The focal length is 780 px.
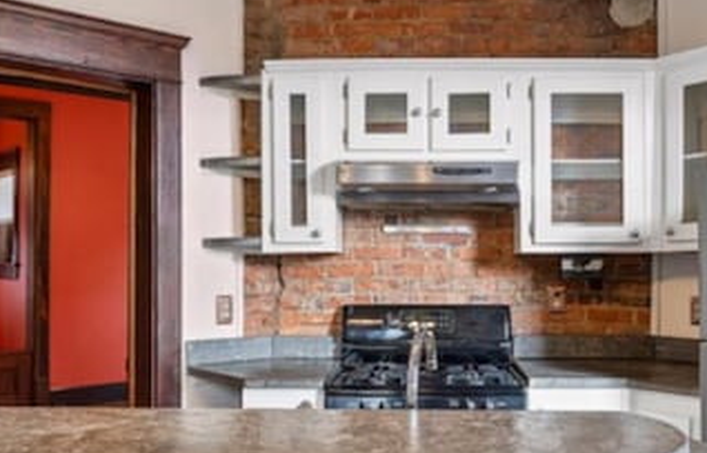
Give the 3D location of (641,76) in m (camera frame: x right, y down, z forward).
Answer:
(1.14, -0.59, 3.05)

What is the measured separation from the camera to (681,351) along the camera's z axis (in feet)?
10.2

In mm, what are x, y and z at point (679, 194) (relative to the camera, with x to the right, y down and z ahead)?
(1266, -124, 2948)

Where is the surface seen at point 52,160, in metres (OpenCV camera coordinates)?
(-1.91, -0.41, 5.15)

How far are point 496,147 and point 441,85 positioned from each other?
1.09 feet

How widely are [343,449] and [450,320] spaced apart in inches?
90.7

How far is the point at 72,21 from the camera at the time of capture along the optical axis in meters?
3.00

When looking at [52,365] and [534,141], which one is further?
[52,365]

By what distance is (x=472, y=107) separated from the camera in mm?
3149

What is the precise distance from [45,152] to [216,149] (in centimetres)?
202

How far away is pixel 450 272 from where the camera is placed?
3.41 metres

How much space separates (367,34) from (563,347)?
1.62m

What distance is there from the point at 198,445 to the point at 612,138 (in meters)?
2.49

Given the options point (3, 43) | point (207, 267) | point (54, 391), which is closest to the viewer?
point (3, 43)

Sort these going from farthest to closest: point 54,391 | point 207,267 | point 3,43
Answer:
point 54,391
point 207,267
point 3,43

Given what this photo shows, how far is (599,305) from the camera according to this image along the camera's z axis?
332cm

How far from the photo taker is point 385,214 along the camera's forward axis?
3.45 meters

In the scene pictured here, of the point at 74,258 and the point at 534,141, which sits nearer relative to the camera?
the point at 534,141

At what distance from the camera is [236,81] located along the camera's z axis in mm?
3311

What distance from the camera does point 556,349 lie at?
130 inches

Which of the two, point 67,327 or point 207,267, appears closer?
point 207,267

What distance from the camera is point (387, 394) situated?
271 centimetres

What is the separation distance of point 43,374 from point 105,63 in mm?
2434
